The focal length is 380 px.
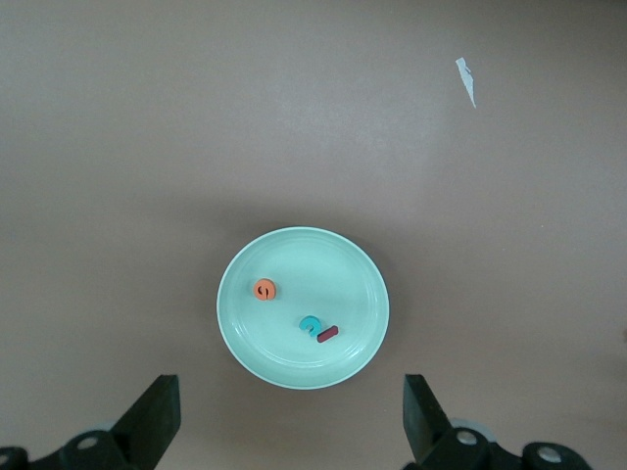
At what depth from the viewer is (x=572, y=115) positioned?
1.357 ft

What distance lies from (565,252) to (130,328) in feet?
1.753

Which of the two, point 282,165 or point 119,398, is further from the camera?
point 119,398

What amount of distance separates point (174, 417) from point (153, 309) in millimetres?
352

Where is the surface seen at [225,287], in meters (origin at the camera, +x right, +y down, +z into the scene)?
(-0.104, 0.055, 0.434)

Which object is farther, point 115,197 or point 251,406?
point 251,406

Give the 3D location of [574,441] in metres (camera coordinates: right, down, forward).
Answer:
(0.335, 0.263, 0.489)

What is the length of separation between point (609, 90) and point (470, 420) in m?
0.421

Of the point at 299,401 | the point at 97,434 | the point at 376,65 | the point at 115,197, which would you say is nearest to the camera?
the point at 97,434

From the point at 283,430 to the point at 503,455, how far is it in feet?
1.461

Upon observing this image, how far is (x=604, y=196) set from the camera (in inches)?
16.91

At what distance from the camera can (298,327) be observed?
45.9 cm

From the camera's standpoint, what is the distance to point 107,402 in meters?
0.491

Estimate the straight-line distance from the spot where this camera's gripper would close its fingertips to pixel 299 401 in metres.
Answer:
0.354

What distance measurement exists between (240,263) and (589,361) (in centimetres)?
44.5

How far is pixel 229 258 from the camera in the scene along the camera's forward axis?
452 mm

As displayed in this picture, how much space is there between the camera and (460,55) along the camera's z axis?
405 millimetres

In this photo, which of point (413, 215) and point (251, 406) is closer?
point (413, 215)

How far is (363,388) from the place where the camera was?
481 millimetres

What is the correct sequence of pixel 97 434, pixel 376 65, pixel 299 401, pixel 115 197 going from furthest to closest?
1. pixel 299 401
2. pixel 115 197
3. pixel 376 65
4. pixel 97 434

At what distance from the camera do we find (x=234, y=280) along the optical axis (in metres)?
0.437

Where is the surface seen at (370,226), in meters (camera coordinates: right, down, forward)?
(0.063, -0.015, 0.442)

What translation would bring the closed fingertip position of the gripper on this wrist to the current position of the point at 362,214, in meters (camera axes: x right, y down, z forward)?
(0.064, -0.090, 0.275)

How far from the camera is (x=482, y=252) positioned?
17.51 inches

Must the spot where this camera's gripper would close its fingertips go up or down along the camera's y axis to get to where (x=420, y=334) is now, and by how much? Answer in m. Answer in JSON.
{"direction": "down", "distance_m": 0.055}

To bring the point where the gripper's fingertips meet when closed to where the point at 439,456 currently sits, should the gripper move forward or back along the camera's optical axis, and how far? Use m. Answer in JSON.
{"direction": "back", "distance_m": 0.068}

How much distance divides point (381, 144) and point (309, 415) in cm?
35.1
